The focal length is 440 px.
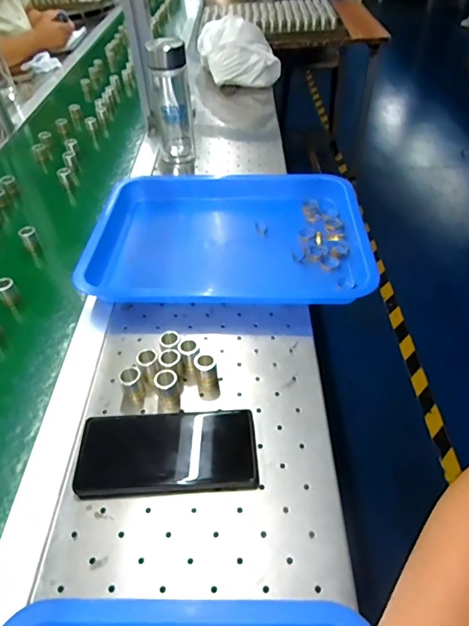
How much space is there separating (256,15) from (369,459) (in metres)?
1.516

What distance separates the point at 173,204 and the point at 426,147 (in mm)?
2252

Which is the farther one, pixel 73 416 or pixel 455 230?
pixel 455 230

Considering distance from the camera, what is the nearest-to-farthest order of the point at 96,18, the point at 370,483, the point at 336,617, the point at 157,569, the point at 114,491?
1. the point at 336,617
2. the point at 157,569
3. the point at 114,491
4. the point at 370,483
5. the point at 96,18

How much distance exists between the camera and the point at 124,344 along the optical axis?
51.9 cm

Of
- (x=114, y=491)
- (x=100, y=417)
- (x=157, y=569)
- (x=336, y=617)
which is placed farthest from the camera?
(x=100, y=417)

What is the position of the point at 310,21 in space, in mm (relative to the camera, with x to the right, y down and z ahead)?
(259, -992, 1512)

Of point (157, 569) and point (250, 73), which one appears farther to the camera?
point (250, 73)

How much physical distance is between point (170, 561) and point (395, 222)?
1.938m

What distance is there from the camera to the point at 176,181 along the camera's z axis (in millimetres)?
739

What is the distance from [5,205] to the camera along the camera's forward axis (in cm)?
75.4

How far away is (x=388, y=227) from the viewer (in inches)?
79.68

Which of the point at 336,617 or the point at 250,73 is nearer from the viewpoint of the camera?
the point at 336,617

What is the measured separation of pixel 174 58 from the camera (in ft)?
2.432

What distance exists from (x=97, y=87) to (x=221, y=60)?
382 mm

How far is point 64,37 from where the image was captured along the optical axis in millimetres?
1452

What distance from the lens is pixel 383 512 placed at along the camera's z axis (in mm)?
1008

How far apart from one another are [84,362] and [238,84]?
895 mm

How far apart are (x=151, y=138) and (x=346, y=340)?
71.9 centimetres

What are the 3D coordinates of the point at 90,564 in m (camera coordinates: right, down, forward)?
(-0.114, 0.199, 0.352)

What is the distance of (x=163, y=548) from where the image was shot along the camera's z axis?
0.361 metres

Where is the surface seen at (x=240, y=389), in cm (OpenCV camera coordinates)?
(0.7, 8.0, 46.6)

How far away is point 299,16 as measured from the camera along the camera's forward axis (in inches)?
59.84
